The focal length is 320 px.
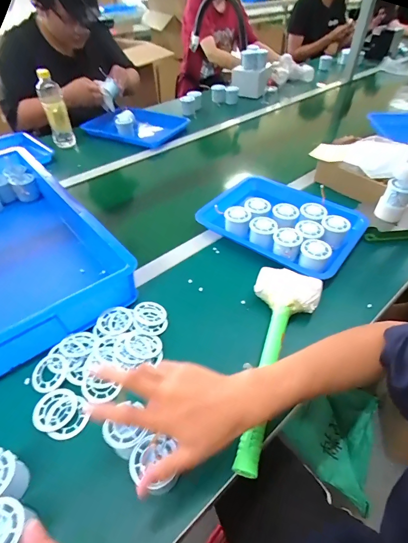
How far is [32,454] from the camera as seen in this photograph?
405 mm

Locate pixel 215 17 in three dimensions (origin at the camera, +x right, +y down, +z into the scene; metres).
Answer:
(0.050, -1.133, 1.402)

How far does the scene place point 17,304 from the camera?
694 mm

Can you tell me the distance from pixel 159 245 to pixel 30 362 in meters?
1.00

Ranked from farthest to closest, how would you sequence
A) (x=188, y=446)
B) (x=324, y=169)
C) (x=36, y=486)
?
(x=324, y=169) → (x=36, y=486) → (x=188, y=446)

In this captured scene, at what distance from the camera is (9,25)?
1060mm

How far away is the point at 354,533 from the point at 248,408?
368mm

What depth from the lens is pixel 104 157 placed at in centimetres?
108.5

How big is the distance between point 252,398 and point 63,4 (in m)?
1.19

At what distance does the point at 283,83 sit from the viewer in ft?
4.43

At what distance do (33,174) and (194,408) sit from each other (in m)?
0.74

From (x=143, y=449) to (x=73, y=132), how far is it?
1014 mm

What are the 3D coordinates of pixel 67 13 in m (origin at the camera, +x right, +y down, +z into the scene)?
(-0.414, -0.784, 0.954)

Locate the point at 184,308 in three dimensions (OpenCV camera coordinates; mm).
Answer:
(-38, 71, 603)

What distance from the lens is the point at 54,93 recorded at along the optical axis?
3.032 ft

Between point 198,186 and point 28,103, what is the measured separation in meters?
0.73

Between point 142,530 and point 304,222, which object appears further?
point 304,222

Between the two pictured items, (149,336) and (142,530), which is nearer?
(142,530)

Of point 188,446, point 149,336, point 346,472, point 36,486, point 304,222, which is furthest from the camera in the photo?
point 346,472

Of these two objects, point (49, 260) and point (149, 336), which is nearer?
point (149, 336)

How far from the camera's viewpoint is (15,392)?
0.47 m

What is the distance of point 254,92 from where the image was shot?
131.0 centimetres

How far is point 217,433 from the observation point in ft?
1.06
